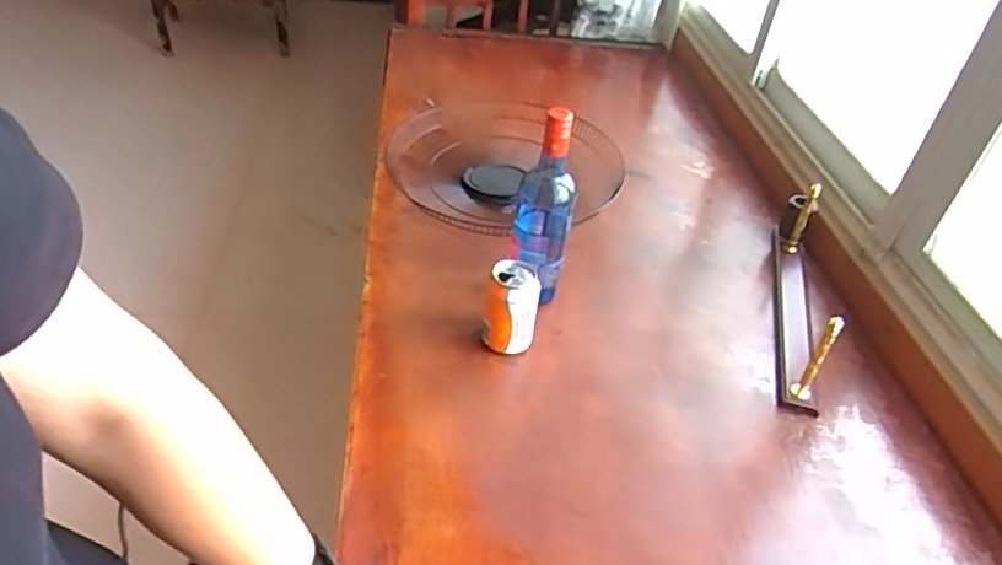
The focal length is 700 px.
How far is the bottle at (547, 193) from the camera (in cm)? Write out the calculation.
Endpoints: (569, 109), (539, 303)
Actual size: about 26.2 cm
Size in pixels = sqrt((569 - 539)^2 + (303 - 109)^2) = 196 px
Depth = focal length * actual size / size in pixels = 700 * 26.2 / 196 = 93.6 cm
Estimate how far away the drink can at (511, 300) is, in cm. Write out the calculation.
Endpoints: (519, 260), (503, 354)
Actual size: about 12.1 cm
Size in pixels = sqrt((519 - 503)^2 + (354 - 260)^2) = 95 px
Depth = focal length * actual size / size in pixels = 700 * 12.1 / 95 = 89.2 cm
